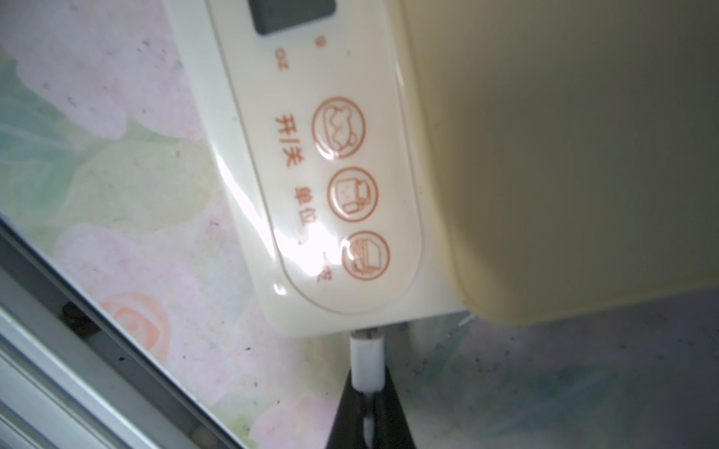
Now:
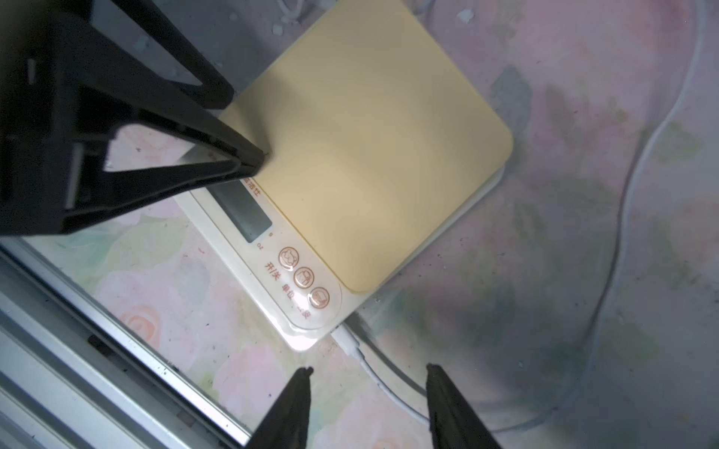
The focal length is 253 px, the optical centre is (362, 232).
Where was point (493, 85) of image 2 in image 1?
out of view
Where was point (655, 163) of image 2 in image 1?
out of view
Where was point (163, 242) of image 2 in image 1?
[172, 189]
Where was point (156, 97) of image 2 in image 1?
moved
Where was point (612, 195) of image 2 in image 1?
out of view
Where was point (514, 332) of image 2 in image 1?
out of view
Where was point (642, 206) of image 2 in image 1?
out of view
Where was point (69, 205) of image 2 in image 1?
moved
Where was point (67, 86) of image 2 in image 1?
moved
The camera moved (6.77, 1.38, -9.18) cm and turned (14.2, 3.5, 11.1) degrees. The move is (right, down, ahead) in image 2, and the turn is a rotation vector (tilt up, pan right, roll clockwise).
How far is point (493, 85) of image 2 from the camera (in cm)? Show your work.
Match in image 1: out of view, so can't triangulate
Depth by eye ≈ 17.8 cm
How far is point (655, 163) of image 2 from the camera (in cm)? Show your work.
Match in image 1: out of view, so can't triangulate
Depth by eye ≈ 18.0 cm
